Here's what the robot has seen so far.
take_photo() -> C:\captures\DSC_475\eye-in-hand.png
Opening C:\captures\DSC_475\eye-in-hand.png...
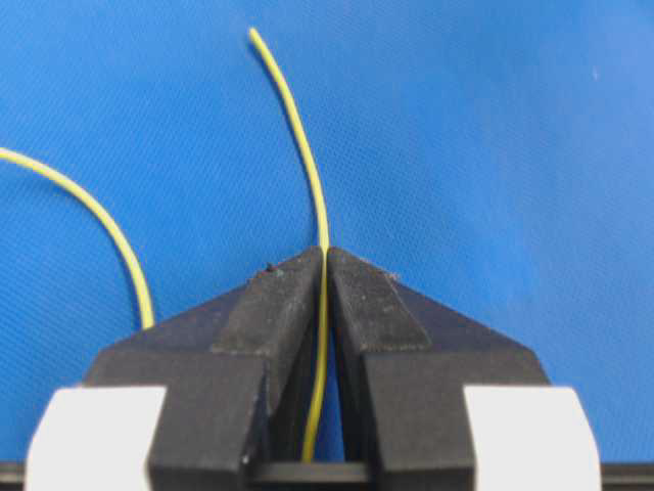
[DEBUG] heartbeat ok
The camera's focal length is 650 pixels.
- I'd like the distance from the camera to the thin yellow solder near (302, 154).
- About 148 mm from the camera.
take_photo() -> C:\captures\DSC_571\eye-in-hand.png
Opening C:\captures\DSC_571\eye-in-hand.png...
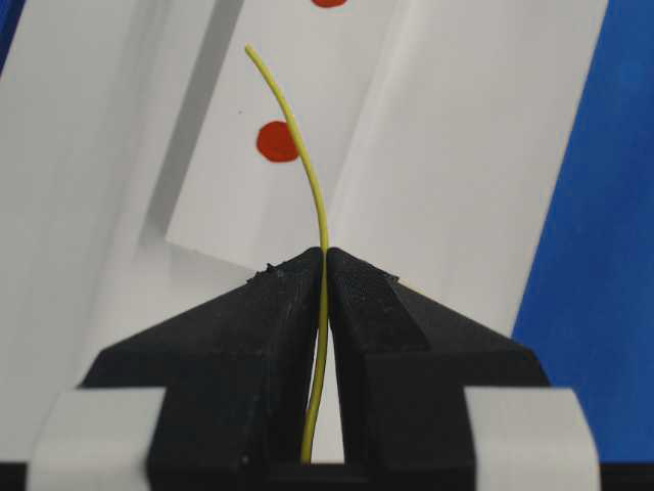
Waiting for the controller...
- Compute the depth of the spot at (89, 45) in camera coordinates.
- Depth: 250 mm.
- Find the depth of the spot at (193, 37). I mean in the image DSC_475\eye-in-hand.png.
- The camera is 155 mm from the spot at (193, 37).
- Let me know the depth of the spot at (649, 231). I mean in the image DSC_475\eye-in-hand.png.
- Close to 154 mm.
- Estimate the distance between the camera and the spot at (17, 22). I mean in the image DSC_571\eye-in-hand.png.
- That's 248 mm.
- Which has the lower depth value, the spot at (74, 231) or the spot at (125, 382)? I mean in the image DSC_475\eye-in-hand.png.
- The spot at (125, 382) sits closer.
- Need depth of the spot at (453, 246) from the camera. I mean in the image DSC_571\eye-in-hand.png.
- Roughly 268 mm from the viewpoint.
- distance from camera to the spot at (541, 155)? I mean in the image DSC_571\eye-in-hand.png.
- It's 273 mm away.
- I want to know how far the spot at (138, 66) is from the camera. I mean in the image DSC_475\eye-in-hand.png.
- 151 mm.
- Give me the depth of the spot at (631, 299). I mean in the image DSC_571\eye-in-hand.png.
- Roughly 278 mm.
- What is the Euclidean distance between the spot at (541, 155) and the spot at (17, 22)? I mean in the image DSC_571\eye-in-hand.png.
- About 216 mm apart.
